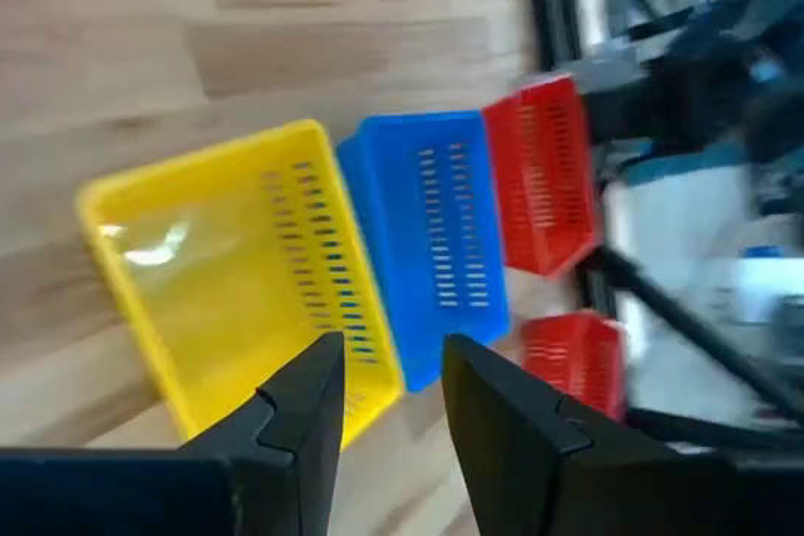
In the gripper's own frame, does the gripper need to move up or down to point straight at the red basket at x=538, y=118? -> up
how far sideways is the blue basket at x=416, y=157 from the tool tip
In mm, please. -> right 31
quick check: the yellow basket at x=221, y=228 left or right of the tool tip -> left
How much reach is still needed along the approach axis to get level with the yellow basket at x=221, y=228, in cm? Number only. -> 15.1
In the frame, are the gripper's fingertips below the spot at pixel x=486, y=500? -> no
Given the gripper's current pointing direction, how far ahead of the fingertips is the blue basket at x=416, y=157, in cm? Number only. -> 26.0
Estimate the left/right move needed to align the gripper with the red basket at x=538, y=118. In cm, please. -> right 15.3
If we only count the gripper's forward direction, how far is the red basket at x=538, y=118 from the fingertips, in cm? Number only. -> 36.5
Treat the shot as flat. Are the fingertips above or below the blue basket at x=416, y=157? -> below
